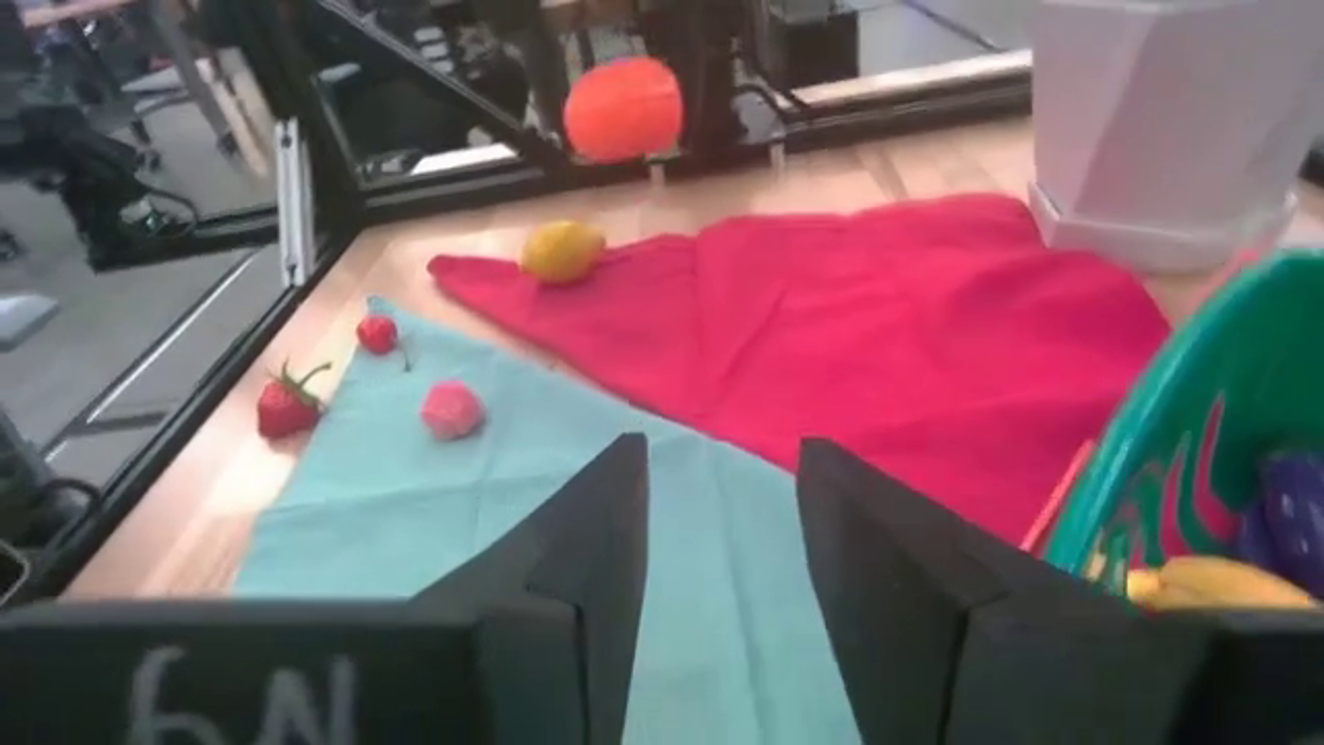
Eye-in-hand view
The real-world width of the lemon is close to 0.05 m.
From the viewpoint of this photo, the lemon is 0.46 m away.
